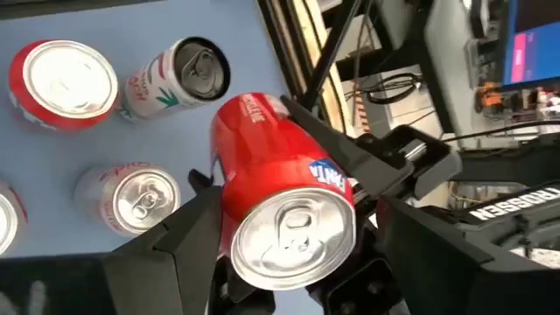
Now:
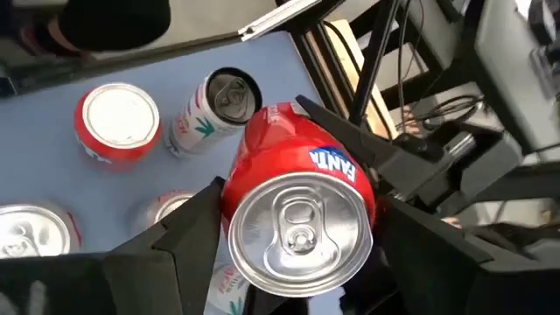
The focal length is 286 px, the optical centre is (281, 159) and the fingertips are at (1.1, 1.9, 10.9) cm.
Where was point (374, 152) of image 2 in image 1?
[349, 156]
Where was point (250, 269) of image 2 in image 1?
[246, 269]
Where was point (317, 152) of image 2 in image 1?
[315, 166]
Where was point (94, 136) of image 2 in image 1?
[39, 101]
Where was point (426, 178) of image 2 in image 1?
[391, 182]
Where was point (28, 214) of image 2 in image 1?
out of view
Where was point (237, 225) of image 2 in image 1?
[240, 234]
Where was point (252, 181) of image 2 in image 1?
[257, 194]
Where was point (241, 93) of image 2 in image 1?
[210, 65]
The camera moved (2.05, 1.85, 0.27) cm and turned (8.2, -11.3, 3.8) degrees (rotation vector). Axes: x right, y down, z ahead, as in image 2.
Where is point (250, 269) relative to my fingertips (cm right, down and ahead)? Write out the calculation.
In image 1: (246, 269)
Lens distortion: small
With the camera's turn undone = (246, 269) rotated by (-8.2, 11.3, -3.8) degrees = (312, 319)
Shift in x = 312 - 250 = 62 px
Pixels from centre = 312 - 281 = 31 px
Depth = (focal length * move right - pixels from centre * move ahead) / shift = (286 * 2.05 - 31 * 0.27) / 62 = (586.3 - 8.37) / 62 = 577.93 / 62 = 9.3 cm
Right of the camera = (x - centre x) * depth / focal length = (250 - 281) * 9.3 / 286 = -1.0 cm
Down from the camera = (y - centre y) * depth / focal length = (269 - 159) * 9.3 / 286 = 3.6 cm
Offset = (right, down, depth) - fingertips = (-1.0, 3.6, 9.3) - (1.1, 1.9, 10.9) = (-2.1, 1.7, -1.6) cm
Is that point where the fingertips would close? maybe
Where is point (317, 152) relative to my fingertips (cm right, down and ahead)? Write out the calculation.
In image 1: (315, 166)
Lens distortion: small
With the camera's turn undone = (315, 166) rotated by (-8.2, 11.3, -3.8) degrees = (377, 204)
Shift in x = 377 - 317 = 60 px
Pixels from centre = 377 - 281 = 96 px
Depth = (focal length * move right - pixels from centre * move ahead) / shift = (286 * 2.05 - 96 * 0.27) / 60 = (586.3 - 25.92) / 60 = 560.38 / 60 = 9.3 cm
Right of the camera = (x - centre x) * depth / focal length = (317 - 281) * 9.3 / 286 = 1.2 cm
Down from the camera = (y - centre y) * depth / focal length = (152 - 159) * 9.3 / 286 = -0.2 cm
Offset = (right, down, depth) - fingertips = (1.2, -0.2, 9.3) - (1.1, 1.9, 10.9) = (0.1, -2.1, -1.6) cm
Is that point where the fingertips would close? no
